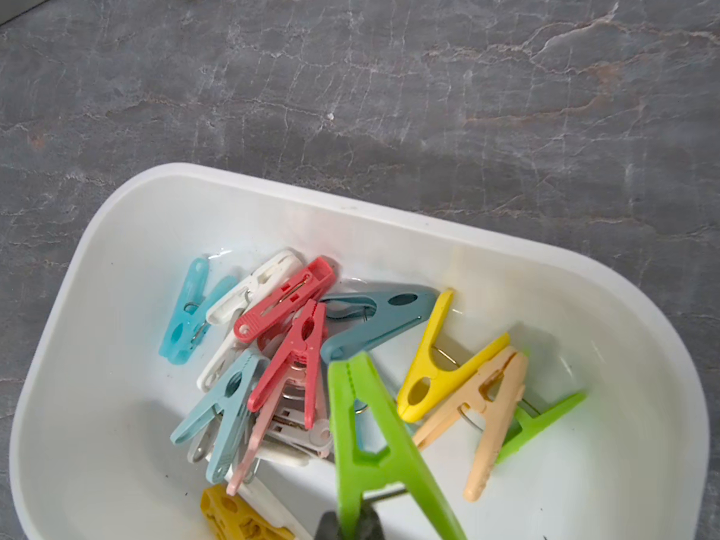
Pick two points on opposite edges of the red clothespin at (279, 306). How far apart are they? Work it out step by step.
Physical size ≈ 5.7 cm
Edge pixels: (238, 338), (332, 267)
Size in pixels = √((332 - 238)² + (338 - 267)²) = 118 px
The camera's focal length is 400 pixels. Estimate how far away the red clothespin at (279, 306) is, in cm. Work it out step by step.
Distance = focal length × physical size / size in pixels = 400 × 5.7 / 118 = 19.3 cm
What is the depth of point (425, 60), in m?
0.229
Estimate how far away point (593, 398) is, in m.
0.166
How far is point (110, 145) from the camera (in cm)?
29.3
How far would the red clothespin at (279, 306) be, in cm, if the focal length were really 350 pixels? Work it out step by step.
Distance = focal length × physical size / size in pixels = 350 × 5.7 / 118 = 16.9 cm
